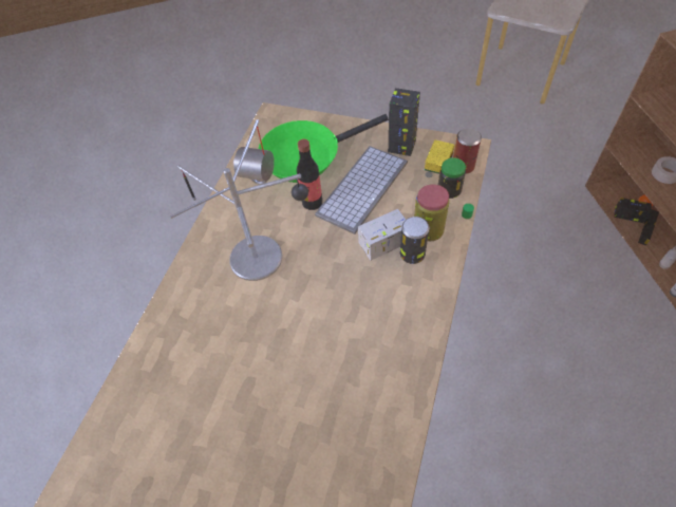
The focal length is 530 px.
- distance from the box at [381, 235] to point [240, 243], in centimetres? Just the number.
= 39
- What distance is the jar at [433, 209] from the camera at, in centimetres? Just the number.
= 130
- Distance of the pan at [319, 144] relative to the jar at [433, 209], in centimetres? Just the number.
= 50
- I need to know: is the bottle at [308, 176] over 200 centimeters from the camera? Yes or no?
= No.
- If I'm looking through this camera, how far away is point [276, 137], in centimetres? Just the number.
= 164
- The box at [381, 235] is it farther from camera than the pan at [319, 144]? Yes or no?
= No.
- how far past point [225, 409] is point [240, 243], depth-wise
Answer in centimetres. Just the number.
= 24
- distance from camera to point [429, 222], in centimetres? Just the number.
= 134
